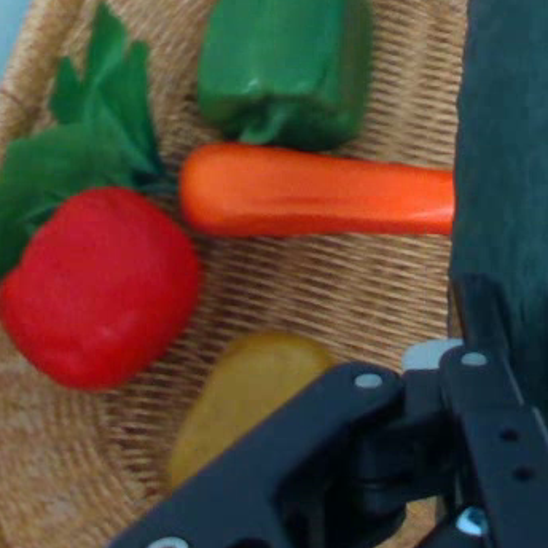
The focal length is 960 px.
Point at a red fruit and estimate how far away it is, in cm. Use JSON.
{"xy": [97, 285], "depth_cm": 37.3}
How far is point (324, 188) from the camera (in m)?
0.410
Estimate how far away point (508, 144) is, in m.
0.190
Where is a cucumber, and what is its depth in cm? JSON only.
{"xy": [544, 110], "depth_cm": 18.9}
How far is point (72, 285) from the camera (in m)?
0.372
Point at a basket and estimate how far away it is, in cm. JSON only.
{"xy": [10, 477], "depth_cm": 39.1}
